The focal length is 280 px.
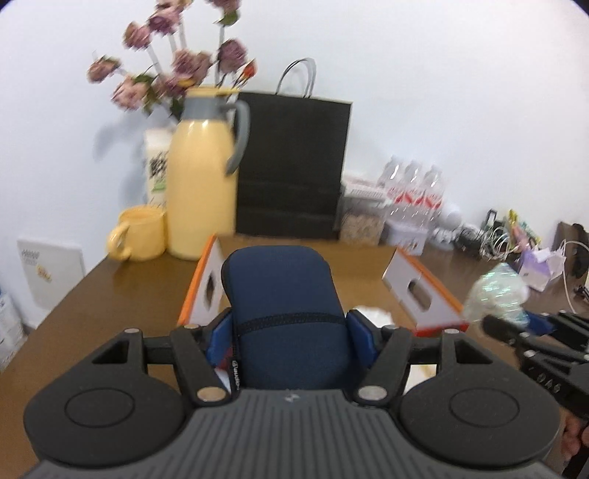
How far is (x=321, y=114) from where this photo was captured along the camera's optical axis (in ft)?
1.770

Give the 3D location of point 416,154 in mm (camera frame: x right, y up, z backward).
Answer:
(344, 254, -684)

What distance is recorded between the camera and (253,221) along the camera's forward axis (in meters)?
0.623

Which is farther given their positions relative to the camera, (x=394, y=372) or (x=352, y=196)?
(x=352, y=196)

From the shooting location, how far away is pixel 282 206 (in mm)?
614

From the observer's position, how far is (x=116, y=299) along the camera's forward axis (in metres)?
0.345

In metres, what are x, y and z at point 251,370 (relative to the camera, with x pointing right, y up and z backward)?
(-0.019, -0.056, -0.115)

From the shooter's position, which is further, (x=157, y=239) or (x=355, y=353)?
(x=157, y=239)

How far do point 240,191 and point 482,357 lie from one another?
0.583 meters

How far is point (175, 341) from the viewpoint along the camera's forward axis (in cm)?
8.5

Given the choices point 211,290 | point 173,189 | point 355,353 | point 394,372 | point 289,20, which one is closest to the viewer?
point 394,372

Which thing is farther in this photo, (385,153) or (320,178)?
(385,153)

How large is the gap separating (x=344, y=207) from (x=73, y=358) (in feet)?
1.919

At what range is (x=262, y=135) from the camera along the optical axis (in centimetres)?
56.1

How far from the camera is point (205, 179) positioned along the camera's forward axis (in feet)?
1.456

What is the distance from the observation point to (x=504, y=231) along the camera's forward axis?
0.695 meters

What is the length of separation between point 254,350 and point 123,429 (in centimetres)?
8.2

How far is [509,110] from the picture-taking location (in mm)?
613

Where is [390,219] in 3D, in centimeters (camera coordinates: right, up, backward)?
(25.4, 7.1, -69.1)

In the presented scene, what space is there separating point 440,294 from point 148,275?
1.508 feet

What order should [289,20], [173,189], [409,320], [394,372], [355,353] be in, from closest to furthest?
[394,372] → [355,353] → [409,320] → [173,189] → [289,20]

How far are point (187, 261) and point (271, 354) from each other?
40.9 cm

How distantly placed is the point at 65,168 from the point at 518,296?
1088mm
